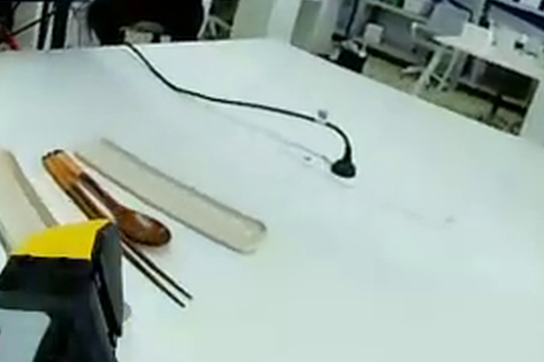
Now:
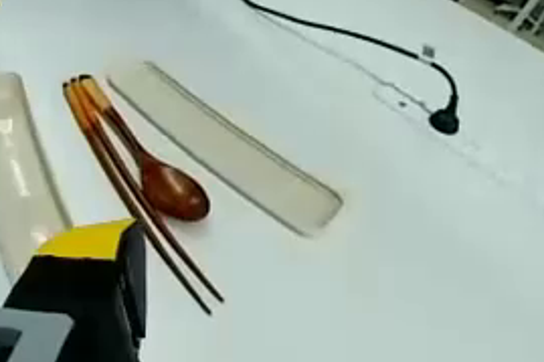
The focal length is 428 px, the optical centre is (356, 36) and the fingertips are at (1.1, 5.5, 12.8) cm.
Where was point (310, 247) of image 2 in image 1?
[247, 260]
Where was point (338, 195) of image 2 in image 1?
[262, 223]
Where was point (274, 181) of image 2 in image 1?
[213, 217]
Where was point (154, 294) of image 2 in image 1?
[129, 295]
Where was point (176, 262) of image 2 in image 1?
[151, 273]
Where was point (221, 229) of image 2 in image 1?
[180, 251]
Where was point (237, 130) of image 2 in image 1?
[180, 184]
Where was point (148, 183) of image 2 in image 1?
[122, 223]
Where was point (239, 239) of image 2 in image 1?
[196, 258]
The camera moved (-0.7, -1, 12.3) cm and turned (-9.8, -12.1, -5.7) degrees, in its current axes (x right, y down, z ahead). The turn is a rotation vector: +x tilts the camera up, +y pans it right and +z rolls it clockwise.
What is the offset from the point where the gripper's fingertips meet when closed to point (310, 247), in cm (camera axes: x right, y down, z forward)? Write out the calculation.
Same point in image 1: (247, 260)
Lens distortion: too large to triangulate
Depth: about 27.0 cm
Right of the camera: about -3.2 cm
Down from the camera: about 14.7 cm
Offset = (right, down, depth) - fingertips = (-3.2, 14.7, 27.0) - (1.1, 5.5, 12.8) = (-4.3, 9.2, 14.2) cm
Between the fingers? no
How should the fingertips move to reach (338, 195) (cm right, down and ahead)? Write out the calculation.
Same point in image 1: (262, 223)
Lens distortion: too large to triangulate
Depth: about 32.5 cm
Right of the camera: about -1.4 cm
Down from the camera: about 12.7 cm
Offset = (right, down, depth) - fingertips = (-1.4, 12.7, 32.5) - (1.1, 5.5, 12.8) = (-2.5, 7.2, 19.7) cm
Between the fingers? no
